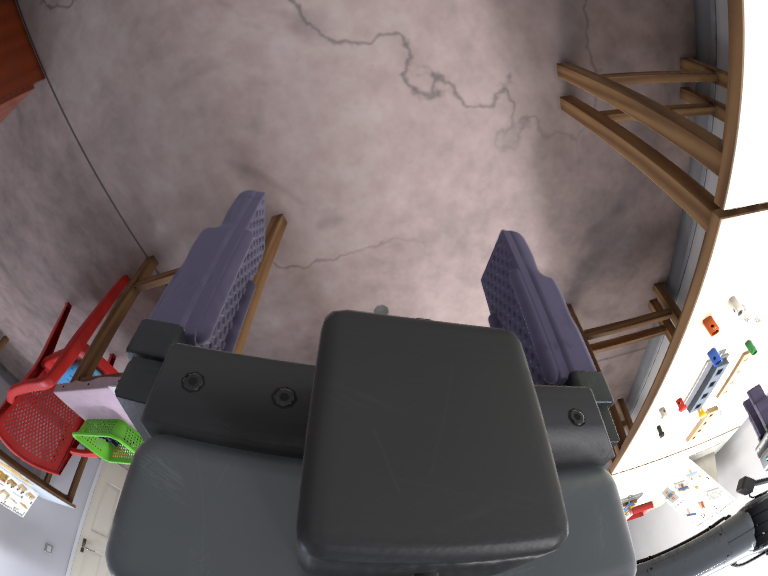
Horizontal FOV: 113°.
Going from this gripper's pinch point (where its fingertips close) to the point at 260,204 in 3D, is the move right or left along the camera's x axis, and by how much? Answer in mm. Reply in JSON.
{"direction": "left", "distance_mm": 45}

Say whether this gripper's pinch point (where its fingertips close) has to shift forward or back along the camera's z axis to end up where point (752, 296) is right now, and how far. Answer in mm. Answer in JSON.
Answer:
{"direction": "forward", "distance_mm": 378}

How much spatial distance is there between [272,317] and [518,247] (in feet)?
5.30

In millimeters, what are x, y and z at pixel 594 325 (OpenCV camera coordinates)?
(1029, 183, 1706)

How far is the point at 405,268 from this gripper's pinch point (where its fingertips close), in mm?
1330

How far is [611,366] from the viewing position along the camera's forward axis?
6.347ft

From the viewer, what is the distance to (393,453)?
40 millimetres

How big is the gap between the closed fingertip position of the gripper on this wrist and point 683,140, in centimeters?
67.9

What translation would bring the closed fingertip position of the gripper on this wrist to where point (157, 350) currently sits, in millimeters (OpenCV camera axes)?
(-50, 35, -80)

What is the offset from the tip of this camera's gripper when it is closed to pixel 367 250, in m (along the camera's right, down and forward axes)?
(-0.060, -0.118, 1.272)

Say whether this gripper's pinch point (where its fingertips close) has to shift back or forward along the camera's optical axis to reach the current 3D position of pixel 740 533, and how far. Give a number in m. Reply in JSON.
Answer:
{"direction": "forward", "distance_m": 0.142}

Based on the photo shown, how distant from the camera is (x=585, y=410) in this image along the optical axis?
2.99 inches

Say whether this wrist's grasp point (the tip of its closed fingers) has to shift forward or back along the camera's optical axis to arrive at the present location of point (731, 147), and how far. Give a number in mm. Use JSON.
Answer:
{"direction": "forward", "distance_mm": 206}

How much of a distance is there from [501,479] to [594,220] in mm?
1537

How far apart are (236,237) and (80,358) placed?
5.463ft

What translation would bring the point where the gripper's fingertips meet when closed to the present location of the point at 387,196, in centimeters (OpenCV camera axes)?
(1.3, -28.7, 112.6)

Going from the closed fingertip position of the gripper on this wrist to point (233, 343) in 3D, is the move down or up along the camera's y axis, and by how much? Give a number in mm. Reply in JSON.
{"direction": "down", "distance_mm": 38}

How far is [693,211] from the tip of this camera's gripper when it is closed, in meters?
0.69

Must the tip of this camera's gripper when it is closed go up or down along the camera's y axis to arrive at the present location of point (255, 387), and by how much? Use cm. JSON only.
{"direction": "down", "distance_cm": 3.9}

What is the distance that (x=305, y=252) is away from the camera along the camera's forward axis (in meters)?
1.43
